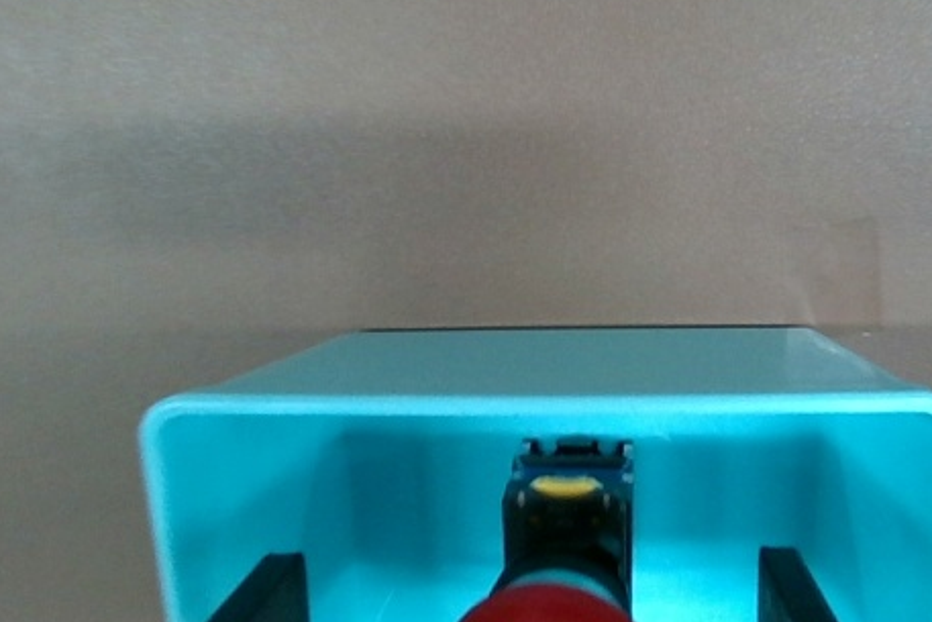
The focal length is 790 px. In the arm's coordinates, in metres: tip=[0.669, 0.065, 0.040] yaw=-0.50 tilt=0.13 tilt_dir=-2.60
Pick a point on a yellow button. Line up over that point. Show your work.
Yellow button: at (549, 486)
Spot straight below the gripper: (535, 570)
Offset right in the image ≈ 0.003 m
Offset up in the image ≈ 0.019 m
Image right, in the arm's axes = (cos(yaw), sin(yaw)) = (cos(-0.50), sin(-0.50)) = (0.878, -0.479)
Image up, in the arm's axes = (-sin(yaw), cos(yaw)) = (0.479, 0.878)
Move = offset right × image right + offset up × image up = 0.003 × (0.878, -0.479) + 0.019 × (0.479, 0.878) = (0.012, 0.015) m
Target = tip + move = (0.669, 0.065) + (0.012, 0.015) = (0.681, 0.080) m
Length of the move = √(0.012² + 0.015²) = 0.019 m
Lined up before the move (within 0.02 m)? 0.019 < 0.02, so yes
